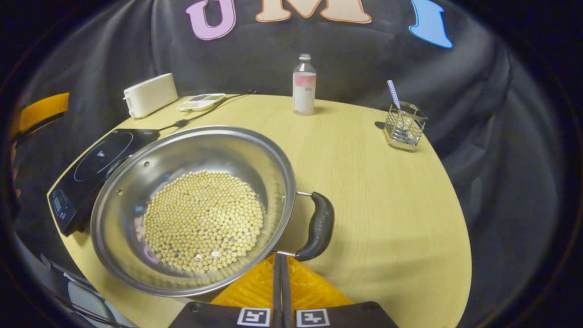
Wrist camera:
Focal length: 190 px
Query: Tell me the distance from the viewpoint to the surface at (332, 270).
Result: 0.174 m
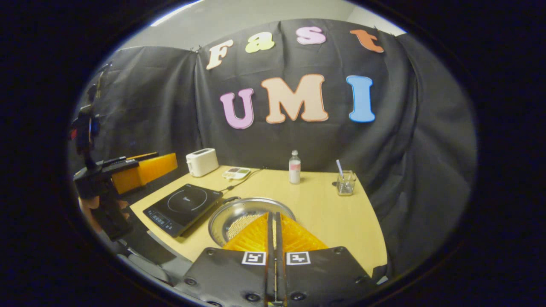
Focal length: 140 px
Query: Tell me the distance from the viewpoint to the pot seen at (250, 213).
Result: 0.473 m
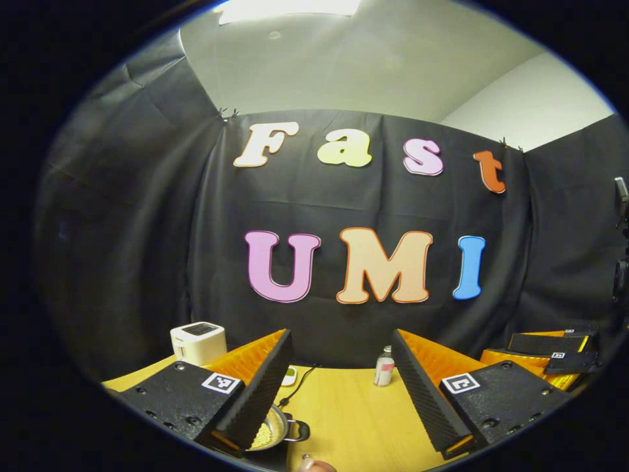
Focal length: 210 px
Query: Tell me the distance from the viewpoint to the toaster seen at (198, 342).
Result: 0.501 m
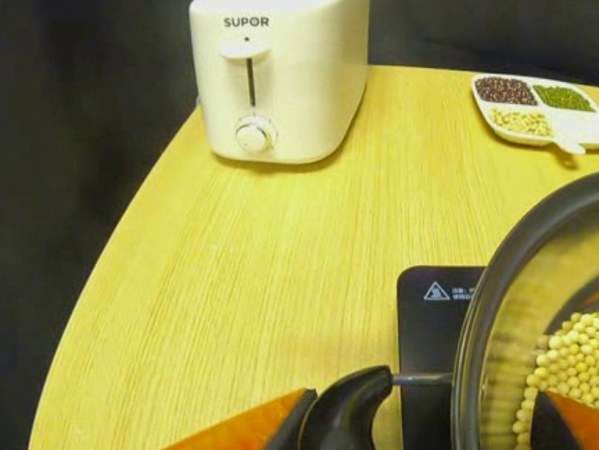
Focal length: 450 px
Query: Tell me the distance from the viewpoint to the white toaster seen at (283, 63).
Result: 0.306 m
